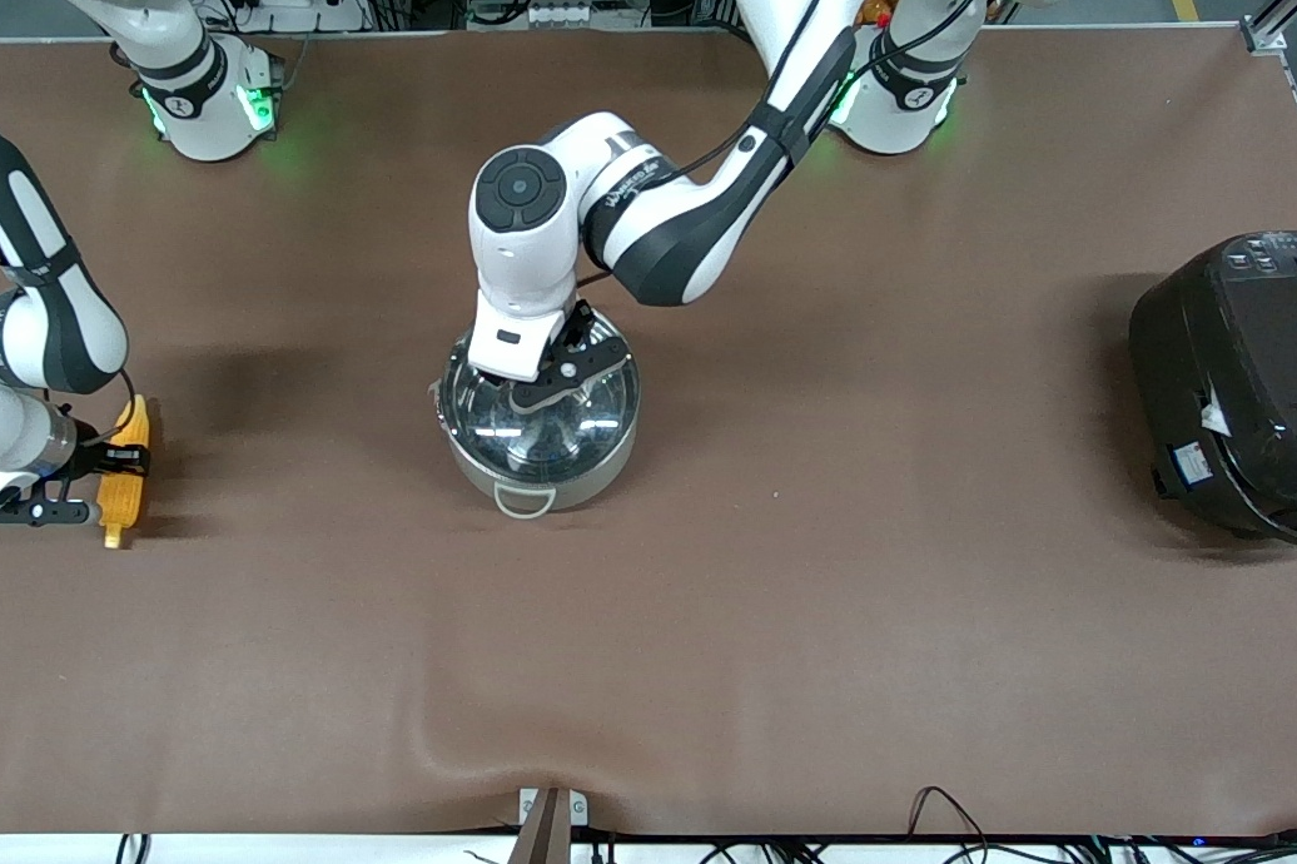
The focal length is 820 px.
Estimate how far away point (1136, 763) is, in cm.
96.1
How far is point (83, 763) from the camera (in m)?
0.99
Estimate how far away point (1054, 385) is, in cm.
112.6
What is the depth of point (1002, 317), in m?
1.16
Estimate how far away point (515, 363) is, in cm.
72.2
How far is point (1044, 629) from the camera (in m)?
1.01
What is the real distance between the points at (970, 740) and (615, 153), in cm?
81.5
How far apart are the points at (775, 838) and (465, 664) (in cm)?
41.2
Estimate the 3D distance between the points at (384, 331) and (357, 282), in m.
0.09
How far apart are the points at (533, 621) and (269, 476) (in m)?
0.41
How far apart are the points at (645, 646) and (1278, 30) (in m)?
1.44
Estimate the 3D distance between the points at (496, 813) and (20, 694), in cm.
60.9
